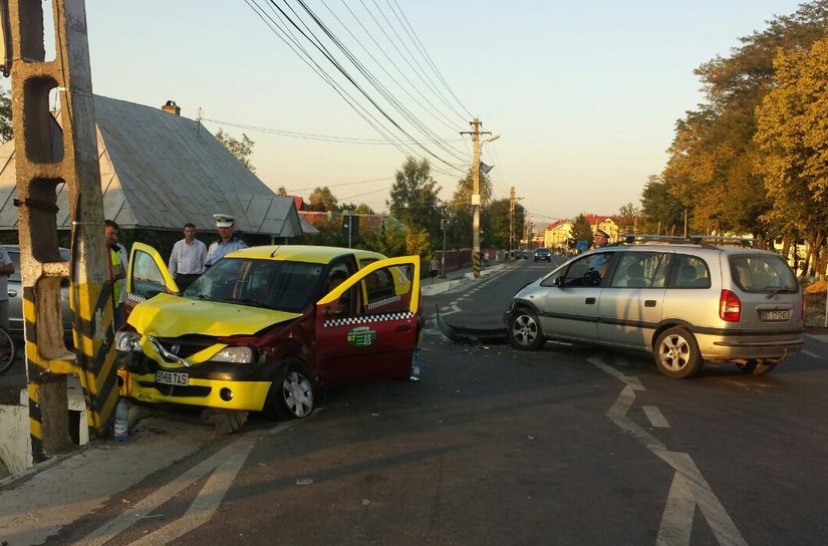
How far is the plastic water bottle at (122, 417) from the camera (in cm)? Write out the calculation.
Opposite edges: (121, 397), (120, 442)
Actual size ≈ 36.1 cm
Size in pixels = √((121 - 120)² + (442 - 397)²) = 45 px
Focal length ≈ 700 px
Distance from the camera = focal length × actual size / size in pixels = 700 × 36.1 / 45 = 561.6 cm
